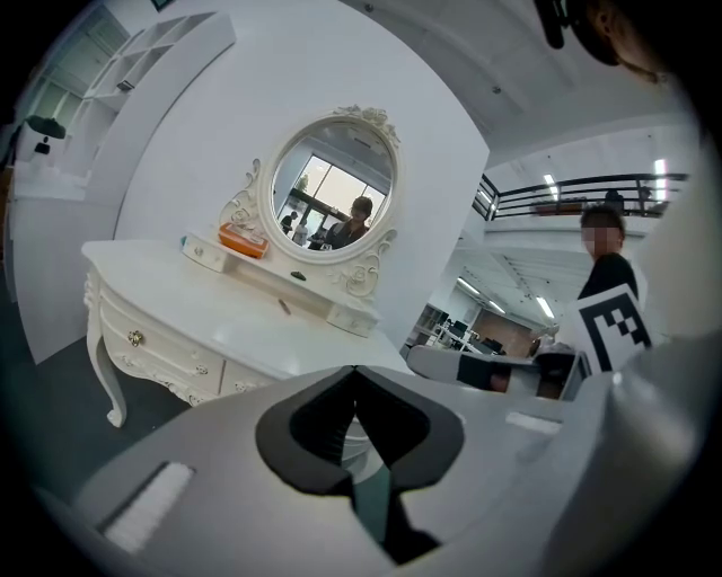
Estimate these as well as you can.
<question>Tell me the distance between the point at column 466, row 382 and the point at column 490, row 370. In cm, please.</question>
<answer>1.8 centimeters</answer>
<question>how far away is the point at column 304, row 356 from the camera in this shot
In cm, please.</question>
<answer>34.2 centimeters</answer>
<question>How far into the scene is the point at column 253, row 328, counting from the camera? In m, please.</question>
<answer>0.336 meters</answer>
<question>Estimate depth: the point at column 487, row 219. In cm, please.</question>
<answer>260.4 centimeters</answer>
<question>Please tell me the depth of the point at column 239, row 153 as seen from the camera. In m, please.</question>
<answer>0.477 meters</answer>
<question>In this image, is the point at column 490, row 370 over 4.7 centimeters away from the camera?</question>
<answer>yep</answer>
